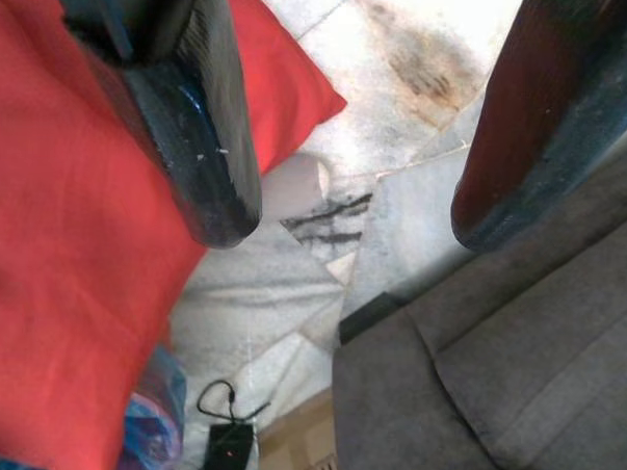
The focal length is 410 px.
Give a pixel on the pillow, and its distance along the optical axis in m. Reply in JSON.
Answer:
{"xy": [61, 243], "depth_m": 0.294}

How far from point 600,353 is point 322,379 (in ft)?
1.961

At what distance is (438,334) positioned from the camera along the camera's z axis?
67.4cm

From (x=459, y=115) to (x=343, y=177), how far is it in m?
0.221

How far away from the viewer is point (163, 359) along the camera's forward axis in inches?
23.45

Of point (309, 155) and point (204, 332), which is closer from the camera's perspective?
point (309, 155)

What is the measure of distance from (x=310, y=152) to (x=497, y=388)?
0.442 m

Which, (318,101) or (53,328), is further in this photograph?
(318,101)

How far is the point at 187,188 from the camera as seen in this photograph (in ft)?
0.230

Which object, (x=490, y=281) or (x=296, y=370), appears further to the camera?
(x=296, y=370)

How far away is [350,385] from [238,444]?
1.365 feet

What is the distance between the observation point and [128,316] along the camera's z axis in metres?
0.329

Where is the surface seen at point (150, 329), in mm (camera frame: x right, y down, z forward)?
(-138, 80, 347)

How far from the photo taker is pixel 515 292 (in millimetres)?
635

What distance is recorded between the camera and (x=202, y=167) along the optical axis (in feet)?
0.214

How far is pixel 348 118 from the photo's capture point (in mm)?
654

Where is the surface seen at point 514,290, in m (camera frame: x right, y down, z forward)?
(0.319, 0.089, 0.638)

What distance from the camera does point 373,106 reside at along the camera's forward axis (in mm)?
652
